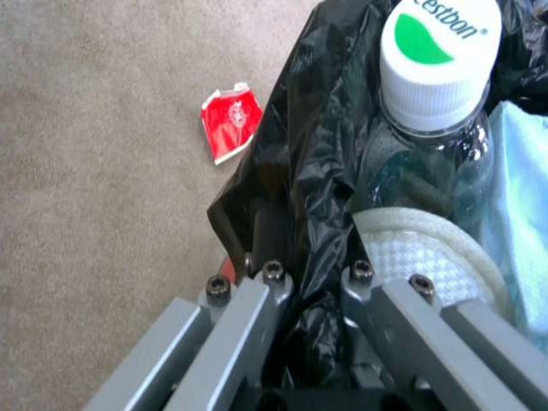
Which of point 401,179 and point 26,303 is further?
point 26,303

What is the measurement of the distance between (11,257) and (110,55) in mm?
300

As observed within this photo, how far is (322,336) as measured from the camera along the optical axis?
0.087 m

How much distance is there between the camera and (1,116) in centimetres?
39.5

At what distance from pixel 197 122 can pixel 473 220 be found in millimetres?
519

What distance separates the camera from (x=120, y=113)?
0.484 metres

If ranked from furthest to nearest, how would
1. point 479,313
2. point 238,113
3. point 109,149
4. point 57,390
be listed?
1. point 238,113
2. point 109,149
3. point 57,390
4. point 479,313

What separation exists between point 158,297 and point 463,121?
436mm

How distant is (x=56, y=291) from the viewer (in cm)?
36.8

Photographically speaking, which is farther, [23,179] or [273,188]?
[23,179]

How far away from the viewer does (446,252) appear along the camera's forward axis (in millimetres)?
99

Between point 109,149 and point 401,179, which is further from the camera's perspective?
point 109,149

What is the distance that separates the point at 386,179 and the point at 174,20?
0.629m

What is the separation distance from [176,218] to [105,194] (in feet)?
0.362

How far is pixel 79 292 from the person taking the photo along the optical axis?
381mm

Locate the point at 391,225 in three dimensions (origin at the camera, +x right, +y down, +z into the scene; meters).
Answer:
(0.044, 0.006, 0.105)

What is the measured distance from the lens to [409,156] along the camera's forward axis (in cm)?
10.4

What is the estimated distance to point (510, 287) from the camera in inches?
4.02

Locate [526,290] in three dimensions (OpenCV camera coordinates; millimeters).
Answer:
(90, 23, 99)

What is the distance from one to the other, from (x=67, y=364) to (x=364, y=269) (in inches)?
16.41

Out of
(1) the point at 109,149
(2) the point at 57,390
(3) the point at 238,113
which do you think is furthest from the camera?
(3) the point at 238,113

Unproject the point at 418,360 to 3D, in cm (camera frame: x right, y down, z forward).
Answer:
(3.5, 2.8, 6.7)

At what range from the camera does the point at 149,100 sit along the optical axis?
1.705ft
